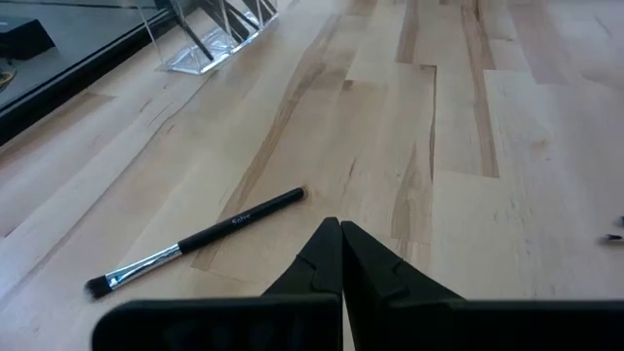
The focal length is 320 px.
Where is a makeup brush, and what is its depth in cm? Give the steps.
Pixel: (109, 282)
Edges: (88, 292), (303, 187)
Apparent span = sqrt((303 - 88)**2 + (292 - 187)**2) = 239 px
True span ~ 13.5 cm
Depth = focal length * true span / apparent span = 320 * 13.5 / 239 = 18.1 cm
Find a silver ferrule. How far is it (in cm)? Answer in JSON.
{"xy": [133, 271], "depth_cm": 17.9}
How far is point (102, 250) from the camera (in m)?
0.193
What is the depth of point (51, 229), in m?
0.206
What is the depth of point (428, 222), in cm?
19.3
